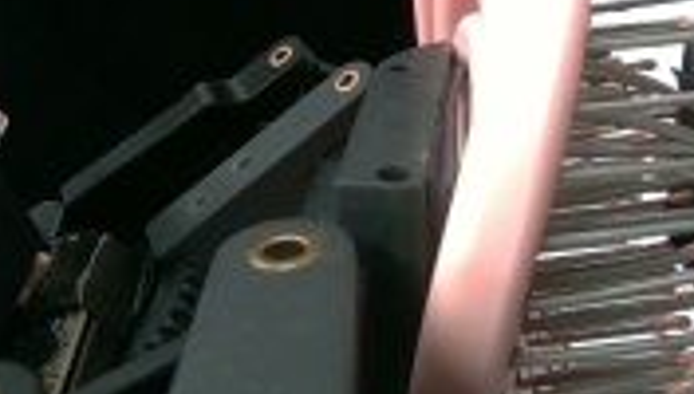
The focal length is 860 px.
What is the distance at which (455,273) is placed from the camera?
73 millimetres

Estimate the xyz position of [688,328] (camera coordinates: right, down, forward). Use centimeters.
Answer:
(3.4, 1.3, 8.3)

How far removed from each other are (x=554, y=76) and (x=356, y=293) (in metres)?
0.025

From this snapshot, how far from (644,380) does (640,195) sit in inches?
0.73

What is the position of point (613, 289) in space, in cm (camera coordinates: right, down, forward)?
(2.6, 0.9, 8.3)

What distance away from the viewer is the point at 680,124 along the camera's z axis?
90mm

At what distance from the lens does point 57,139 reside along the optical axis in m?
1.196

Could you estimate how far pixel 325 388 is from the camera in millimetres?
58

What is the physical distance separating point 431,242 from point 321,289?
0.016 m

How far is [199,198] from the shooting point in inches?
6.11

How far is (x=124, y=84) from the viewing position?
1.206m

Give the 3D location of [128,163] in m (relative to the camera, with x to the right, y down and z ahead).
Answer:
(-0.038, -0.007, 0.164)

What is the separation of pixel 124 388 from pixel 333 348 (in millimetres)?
21

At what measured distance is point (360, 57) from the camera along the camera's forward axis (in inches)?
52.24

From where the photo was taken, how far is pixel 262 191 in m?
0.151

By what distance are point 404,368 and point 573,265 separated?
2.0 centimetres

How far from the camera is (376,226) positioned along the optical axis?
0.255 feet
